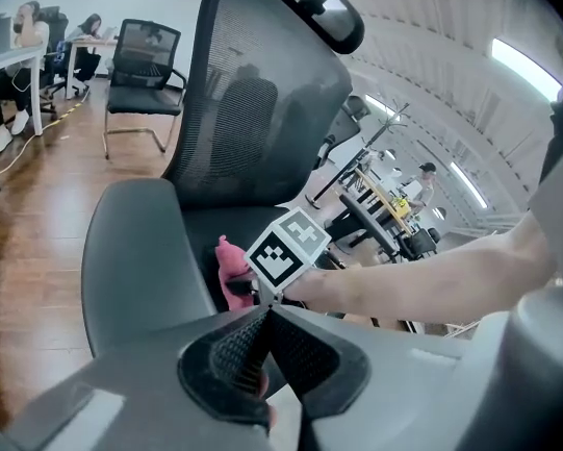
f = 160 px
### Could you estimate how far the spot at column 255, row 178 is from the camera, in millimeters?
413mm

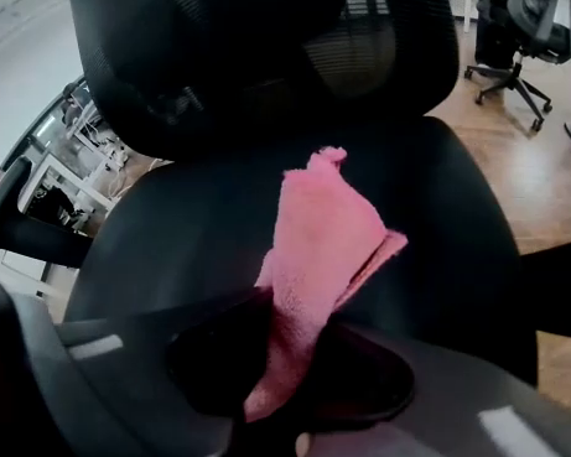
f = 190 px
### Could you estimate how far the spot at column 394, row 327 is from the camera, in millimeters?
93mm

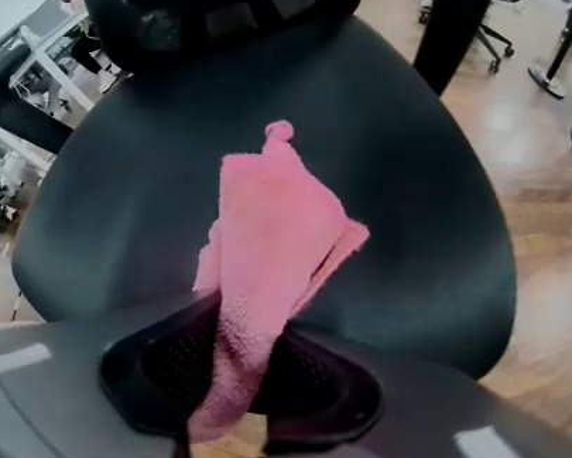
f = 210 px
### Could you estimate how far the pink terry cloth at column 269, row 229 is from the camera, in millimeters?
92mm

